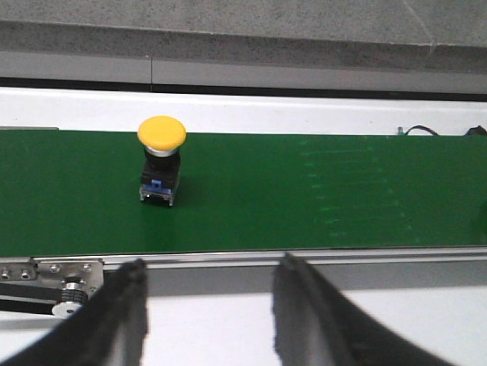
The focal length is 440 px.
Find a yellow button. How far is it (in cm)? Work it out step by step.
Pixel: (161, 132)
Endpoints: (138, 133), (186, 133)
Apparent size = 186 − 138 = 48 px
Physical size ≈ 3.7 cm
Distance from the camera = focal length × physical size / apparent size = 440 × 3.7 / 48 = 33.9 cm
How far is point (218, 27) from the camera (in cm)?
55.8
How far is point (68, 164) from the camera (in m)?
0.414
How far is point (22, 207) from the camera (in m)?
0.376
